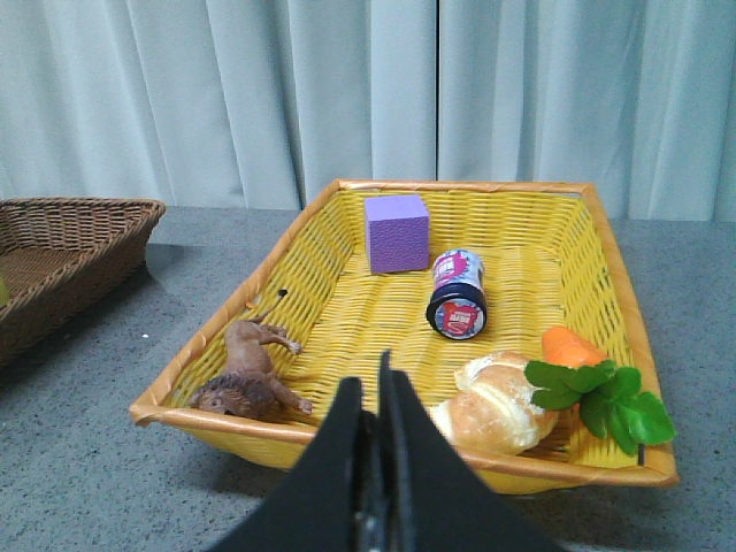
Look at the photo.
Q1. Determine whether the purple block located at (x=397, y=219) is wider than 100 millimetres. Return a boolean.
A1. False

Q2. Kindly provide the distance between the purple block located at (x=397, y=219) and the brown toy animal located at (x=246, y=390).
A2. 251 millimetres.

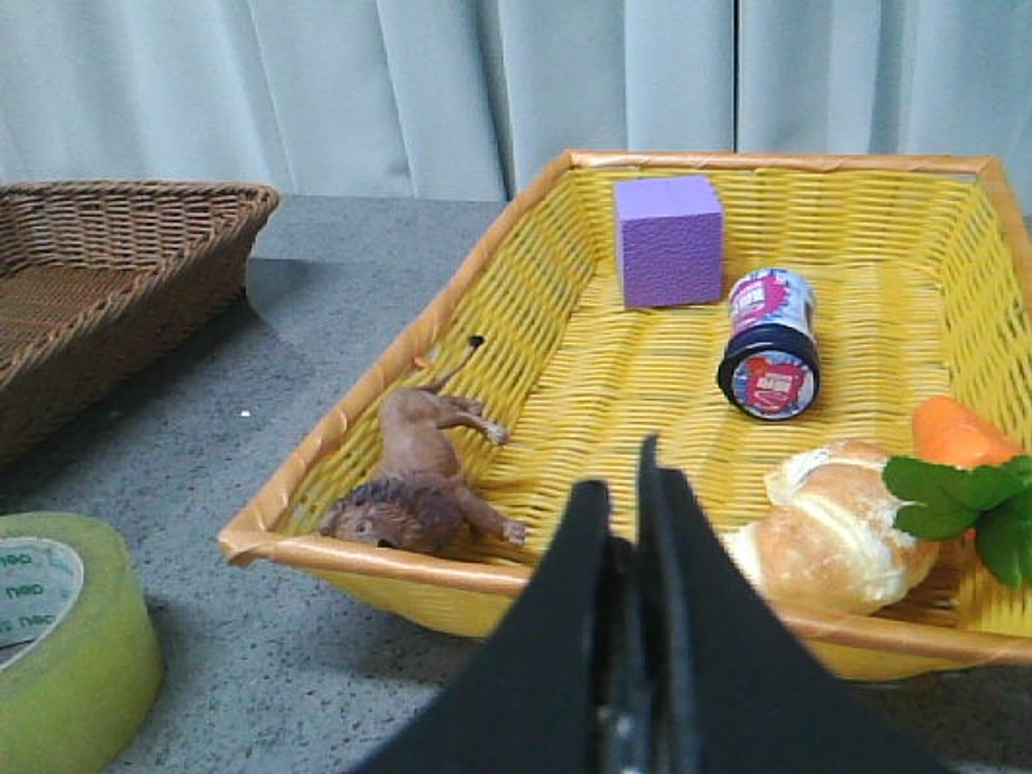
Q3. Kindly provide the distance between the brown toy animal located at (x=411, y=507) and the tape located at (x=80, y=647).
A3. 113 millimetres.

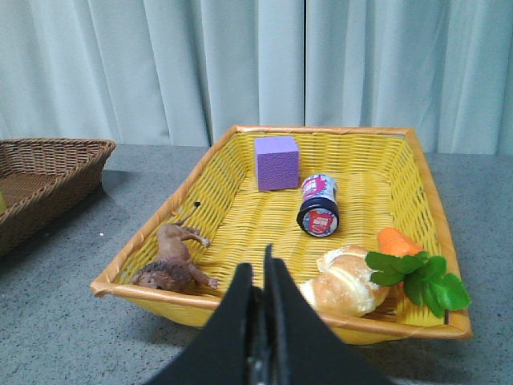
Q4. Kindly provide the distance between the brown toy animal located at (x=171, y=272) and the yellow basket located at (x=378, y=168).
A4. 381 millimetres.

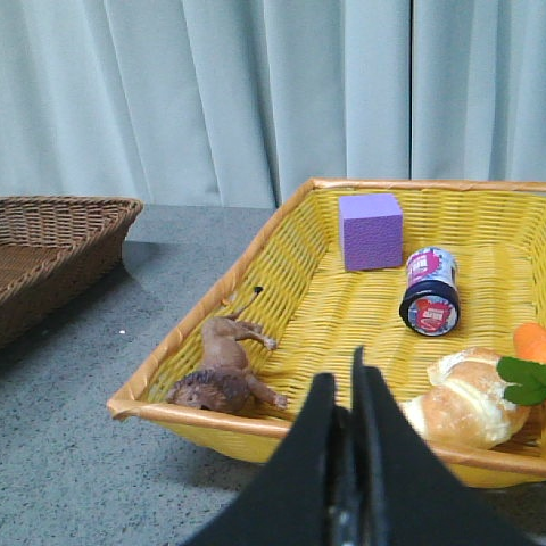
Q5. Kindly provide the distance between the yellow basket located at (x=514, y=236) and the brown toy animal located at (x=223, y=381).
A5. 378 millimetres.

